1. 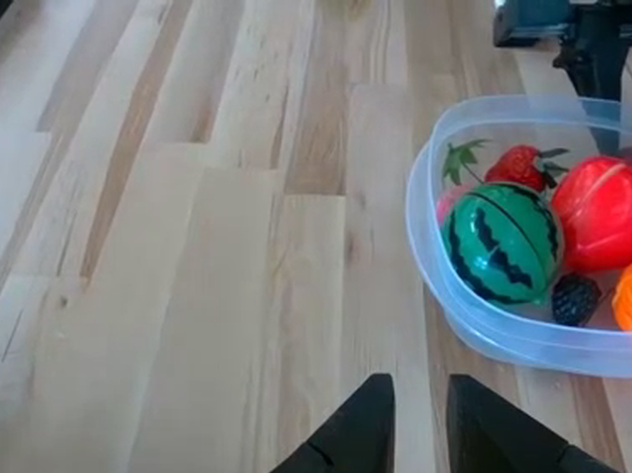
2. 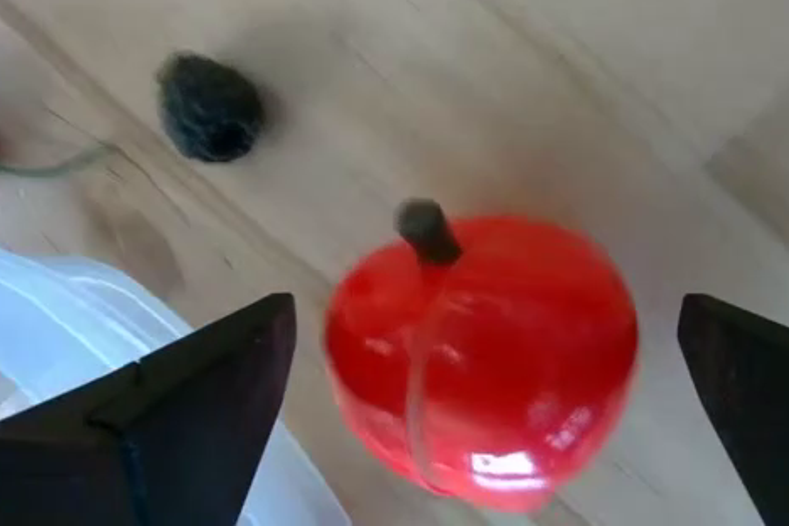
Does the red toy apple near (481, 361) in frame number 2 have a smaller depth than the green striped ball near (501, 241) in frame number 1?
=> yes
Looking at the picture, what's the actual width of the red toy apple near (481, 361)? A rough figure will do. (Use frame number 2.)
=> 55 millimetres
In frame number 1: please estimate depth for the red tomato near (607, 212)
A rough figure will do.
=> 254 millimetres
